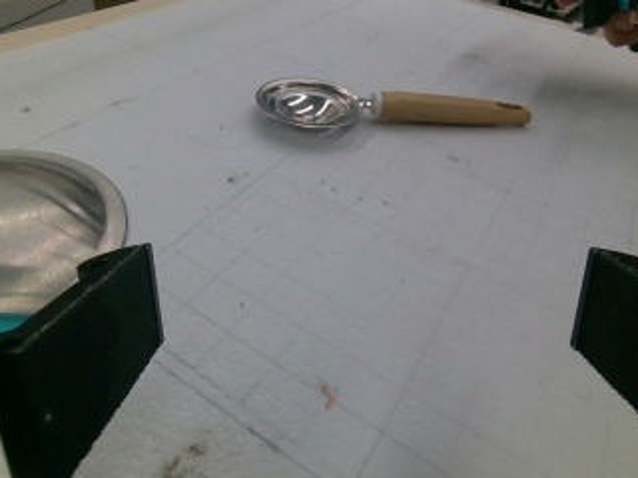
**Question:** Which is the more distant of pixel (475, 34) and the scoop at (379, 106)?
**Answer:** Pixel (475, 34)

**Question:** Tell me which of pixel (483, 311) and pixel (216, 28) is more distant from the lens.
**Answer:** Pixel (216, 28)

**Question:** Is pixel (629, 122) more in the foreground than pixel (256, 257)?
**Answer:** No

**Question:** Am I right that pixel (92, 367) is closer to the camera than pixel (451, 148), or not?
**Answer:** Yes

